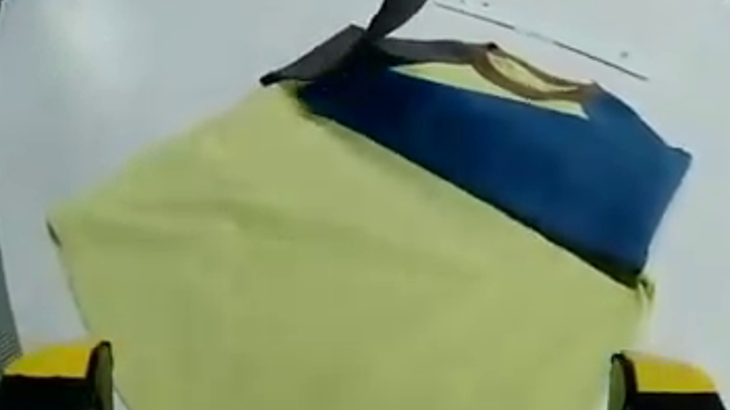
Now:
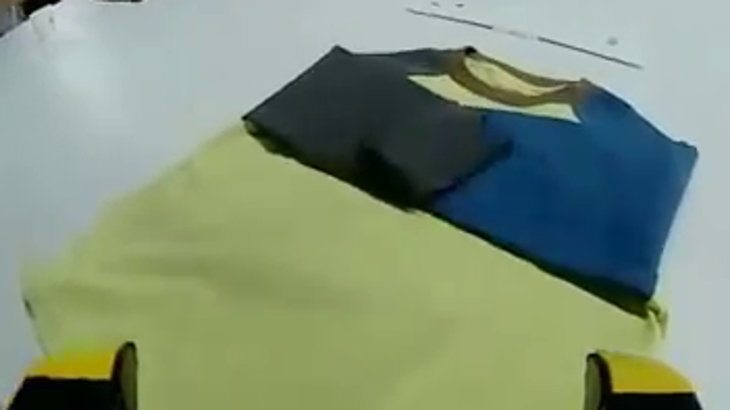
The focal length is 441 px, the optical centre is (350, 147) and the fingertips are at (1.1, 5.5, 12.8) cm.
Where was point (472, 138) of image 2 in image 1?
[489, 121]
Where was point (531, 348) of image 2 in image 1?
[532, 311]
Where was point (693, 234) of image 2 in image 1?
[682, 226]
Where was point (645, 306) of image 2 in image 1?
[636, 279]
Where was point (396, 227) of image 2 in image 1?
[415, 191]
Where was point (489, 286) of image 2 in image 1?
[498, 250]
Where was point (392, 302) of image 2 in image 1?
[409, 254]
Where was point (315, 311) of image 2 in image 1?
[336, 257]
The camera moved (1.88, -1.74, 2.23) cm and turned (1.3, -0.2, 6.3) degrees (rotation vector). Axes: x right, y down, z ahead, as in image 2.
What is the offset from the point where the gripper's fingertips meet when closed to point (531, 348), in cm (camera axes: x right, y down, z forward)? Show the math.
Match in image 1: (532, 311)
Lens distortion: too large to triangulate
Estimated depth ≈ 17.3 cm
Right of the camera ≈ 8.2 cm
Down from the camera ≈ 9.1 cm
Offset = (right, down, depth) - fingertips = (8.2, 9.1, 17.3) - (1.1, 5.5, 12.8) = (7.1, 3.6, 4.5) cm
Would the fingertips close on that exact spot? no
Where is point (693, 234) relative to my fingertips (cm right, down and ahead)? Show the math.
Match in image 1: (682, 226)
Lens distortion: too large to triangulate
Estimated depth ≈ 20.7 cm
Right of the camera ≈ 21.1 cm
Down from the camera ≈ 5.3 cm
Offset = (right, down, depth) - fingertips = (21.1, 5.3, 20.7) - (1.1, 5.5, 12.8) = (20.0, -0.2, 7.9) cm
Would the fingertips close on that exact spot? no
